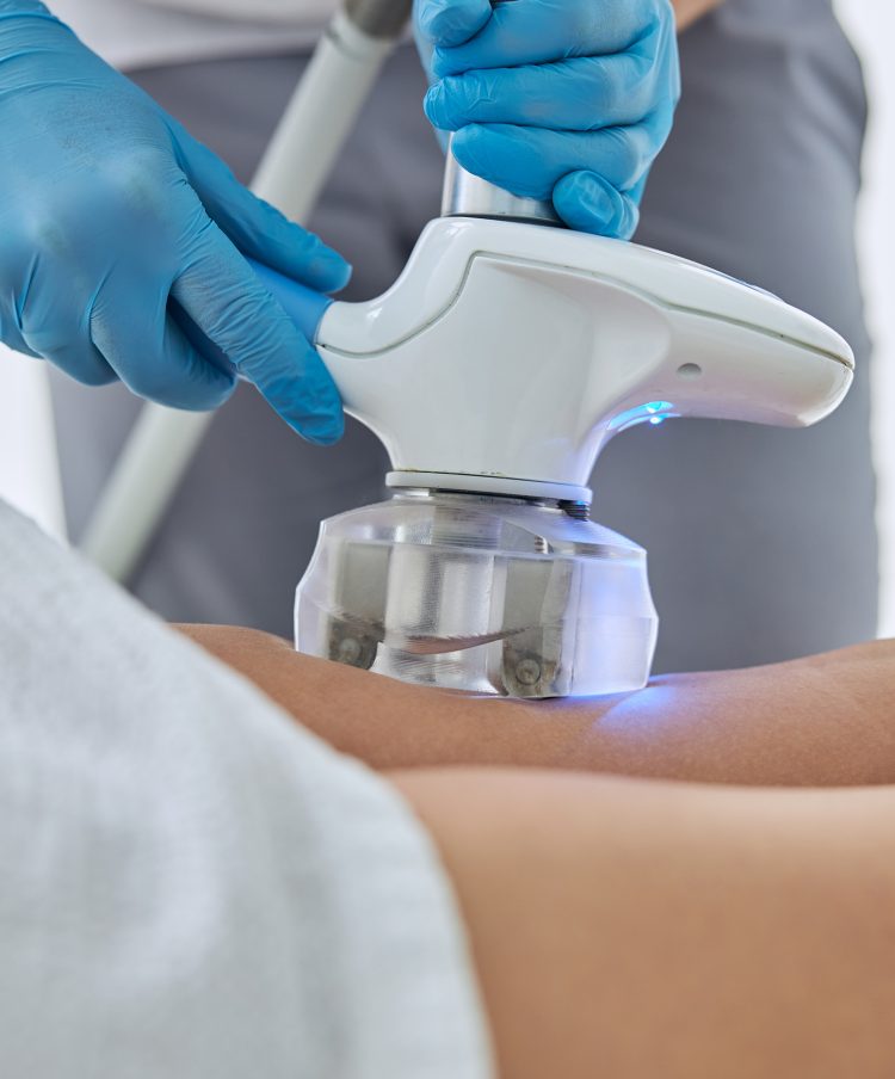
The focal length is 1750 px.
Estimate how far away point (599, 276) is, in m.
0.496
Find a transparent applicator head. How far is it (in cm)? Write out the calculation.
Location: (481, 596)
Edge pixels: (306, 578), (656, 617)
Size in pixels = √((656 - 306)² + (617 - 578)²) = 352 px
True size ≈ 10.3 cm
Distance = focal length × true size / size in pixels = 1750 × 10.3 / 352 = 51.2 cm
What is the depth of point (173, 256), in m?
0.540
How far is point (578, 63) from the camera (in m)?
0.540
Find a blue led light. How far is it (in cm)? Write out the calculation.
Location: (642, 415)
Edge pixels: (609, 425), (673, 406)
Size in pixels = √((673 - 609)² + (425 - 406)²) = 67 px
True size ≈ 2.0 cm
Distance = focal length × true size / size in pixels = 1750 × 2.0 / 67 = 52.2 cm
